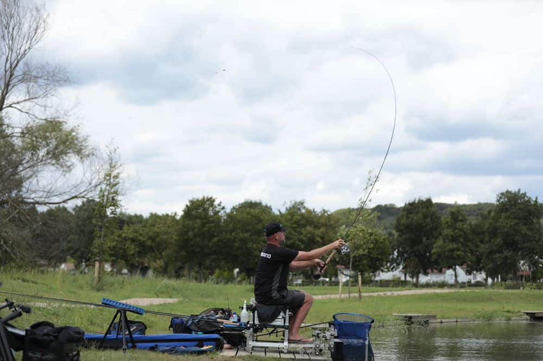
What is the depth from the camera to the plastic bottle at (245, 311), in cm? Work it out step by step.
Opposite edges: (245, 299), (245, 323)
True size parallel to the image plane ≈ 34.1 cm
Apparent size = 323 - 299 = 24 px
Focal length ≈ 630 px
Depth = focal length · true size / apparent size = 630 · 34.1 / 24 = 895.1 cm
